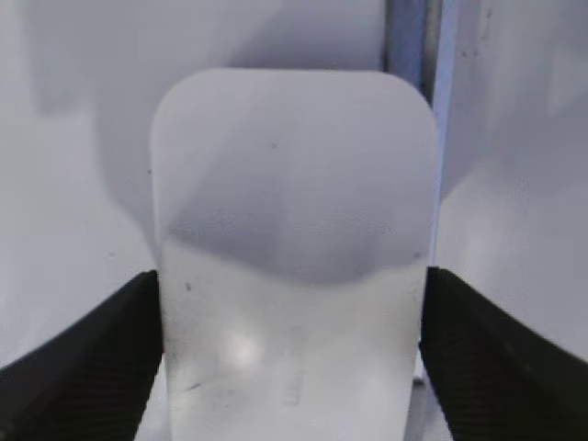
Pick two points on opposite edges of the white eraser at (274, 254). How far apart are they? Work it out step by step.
True size ~ 6.3 cm
Edge pixels: (161, 254), (427, 254)
Size in the image = 427 - 161 = 266 px
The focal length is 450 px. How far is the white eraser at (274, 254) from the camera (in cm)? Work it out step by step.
Depth = focal length * true size / size in the image = 450 * 6.3 / 266 = 10.7 cm
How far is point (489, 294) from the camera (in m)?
0.162
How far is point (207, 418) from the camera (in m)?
0.116
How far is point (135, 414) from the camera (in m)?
0.102
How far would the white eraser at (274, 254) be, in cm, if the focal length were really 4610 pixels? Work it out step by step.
Depth = focal length * true size / size in the image = 4610 * 6.3 / 266 = 109.2 cm
